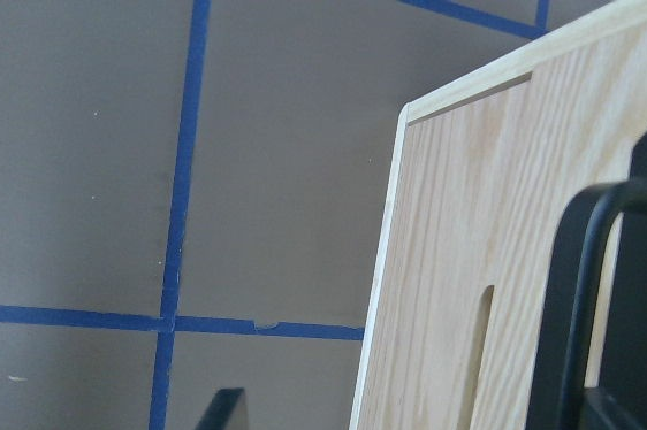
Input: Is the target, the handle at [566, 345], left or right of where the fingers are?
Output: Hmm, right.
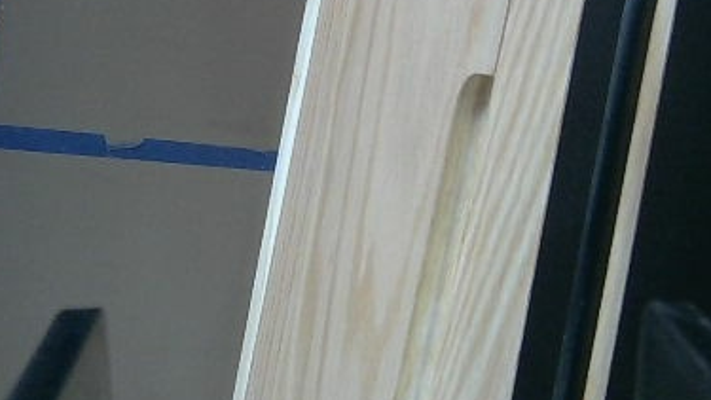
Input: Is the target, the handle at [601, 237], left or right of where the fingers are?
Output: Hmm, right.
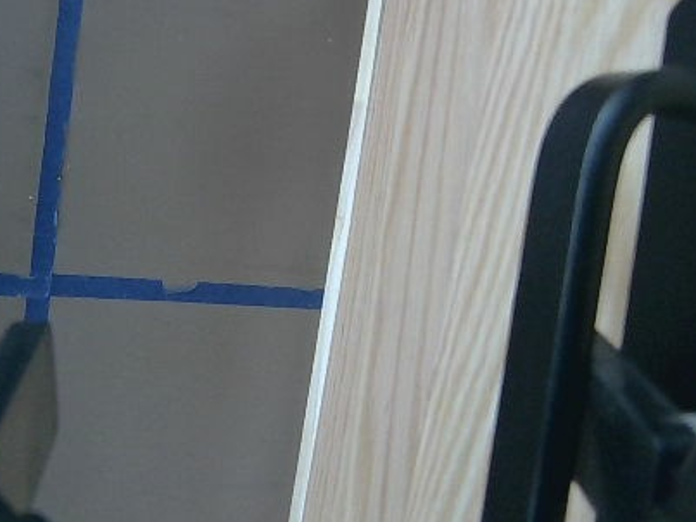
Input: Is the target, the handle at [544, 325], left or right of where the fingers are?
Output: Hmm, right.
